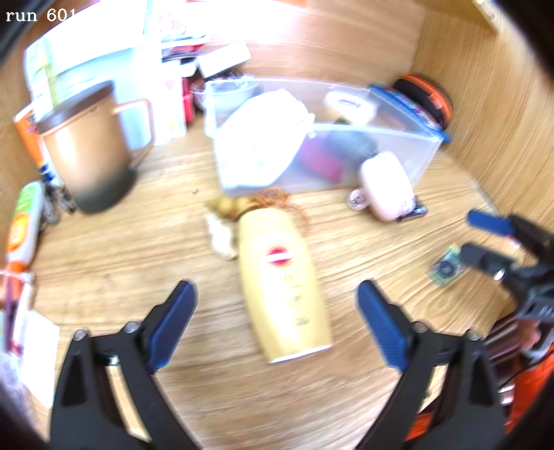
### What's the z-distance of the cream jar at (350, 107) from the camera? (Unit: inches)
about 8.5 inches

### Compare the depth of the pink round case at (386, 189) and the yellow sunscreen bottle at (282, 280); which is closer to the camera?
the yellow sunscreen bottle

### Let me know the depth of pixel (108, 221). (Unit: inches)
about 6.2 inches

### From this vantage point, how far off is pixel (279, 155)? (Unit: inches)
about 6.2 inches

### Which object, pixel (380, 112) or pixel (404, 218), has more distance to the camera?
pixel (380, 112)

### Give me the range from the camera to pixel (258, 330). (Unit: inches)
about 4.3 inches

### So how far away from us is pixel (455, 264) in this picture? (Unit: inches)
about 5.3 inches

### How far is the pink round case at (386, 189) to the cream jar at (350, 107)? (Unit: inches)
about 5.0 inches

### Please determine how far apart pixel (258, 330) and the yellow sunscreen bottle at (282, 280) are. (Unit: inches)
about 1.3 inches

